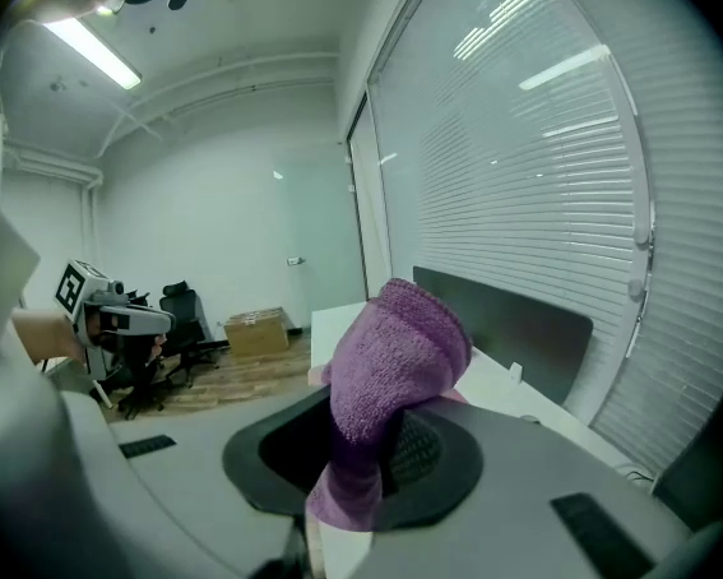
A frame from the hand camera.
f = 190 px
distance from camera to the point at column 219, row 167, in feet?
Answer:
5.9 ft.
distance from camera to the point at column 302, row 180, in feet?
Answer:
6.7 ft.
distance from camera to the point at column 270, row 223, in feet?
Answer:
6.9 ft.
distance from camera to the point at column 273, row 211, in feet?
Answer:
6.8 ft.
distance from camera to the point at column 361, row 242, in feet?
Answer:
7.5 ft.
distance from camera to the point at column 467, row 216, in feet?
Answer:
1.9 ft.
